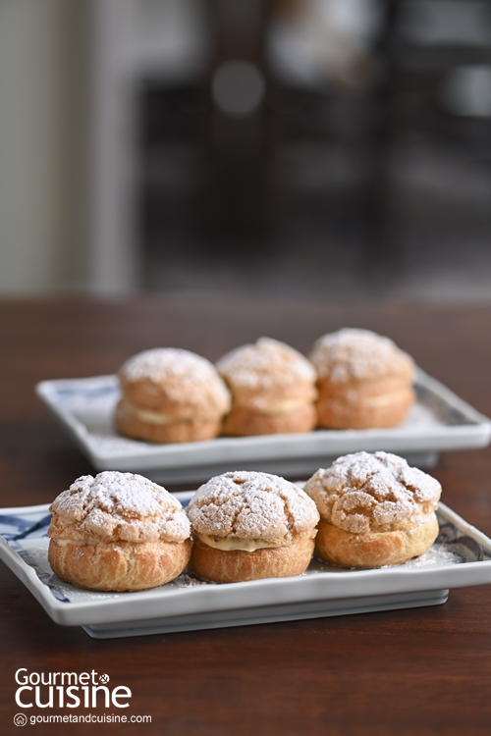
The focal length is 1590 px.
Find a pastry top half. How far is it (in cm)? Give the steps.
Location: (117, 511)
Endpoints: (49, 508), (186, 515)
Size in pixels = sqrt((186 - 49)^2 + (515 - 508)^2) = 137 px
Actual size ≈ 5.9 cm
Distance from the camera = focal length * actual size / size in pixels = 1590 * 5.9 / 137 = 68.5 cm
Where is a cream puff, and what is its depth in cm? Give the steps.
Location: (118, 534)
Endpoints: (49, 528), (190, 539)
Size in pixels = sqrt((190 - 49)^2 + (539 - 528)^2) = 141 px
Actual size ≈ 6.0 cm
Distance from the camera = focal length * actual size / size in pixels = 1590 * 6.0 / 141 = 67.7 cm
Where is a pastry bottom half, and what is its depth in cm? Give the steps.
Location: (119, 563)
Endpoints: (50, 564), (188, 561)
Size in pixels = sqrt((188 - 50)^2 + (564 - 561)^2) = 138 px
Actual size ≈ 5.9 cm
Distance from the camera = focal length * actual size / size in pixels = 1590 * 5.9 / 138 = 68.0 cm
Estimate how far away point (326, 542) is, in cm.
71.6
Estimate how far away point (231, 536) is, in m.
0.687
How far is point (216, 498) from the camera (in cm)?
70.3
